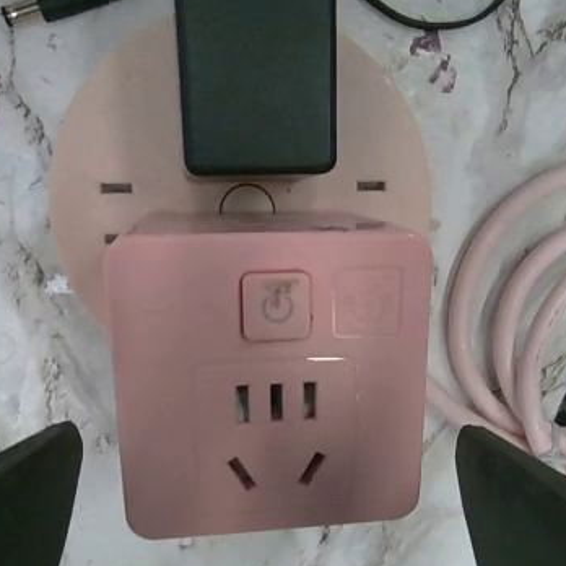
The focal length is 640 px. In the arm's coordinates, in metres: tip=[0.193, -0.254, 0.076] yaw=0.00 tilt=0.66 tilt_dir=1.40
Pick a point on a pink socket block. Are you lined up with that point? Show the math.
Pink socket block: pixel (270, 334)
Where the gripper would land if lowered straight down: (267, 439)
Offset right in the picture ≈ -0.001 m
Offset up in the picture ≈ 0.031 m
Picture right, in the arm's axes = (cos(yaw), sin(yaw)) = (cos(0.00), sin(0.00)) = (1.000, 0.000)
Picture up, in the arm's axes = (-sin(yaw), cos(yaw)) = (0.000, 1.000)
Move = offset right * picture right + offset up * picture up = -0.001 * (1.000, 0.000) + 0.031 * (0.000, 1.000) = (-0.001, 0.031) m
New position = tip + move = (0.193, -0.254) + (-0.001, 0.031) = (0.192, -0.223) m
Distance to move = sqrt((-0.001)^2 + 0.031^2) = 0.031 m
Lined up (within 0.02 m)? 0.031 >= 0.02, so no
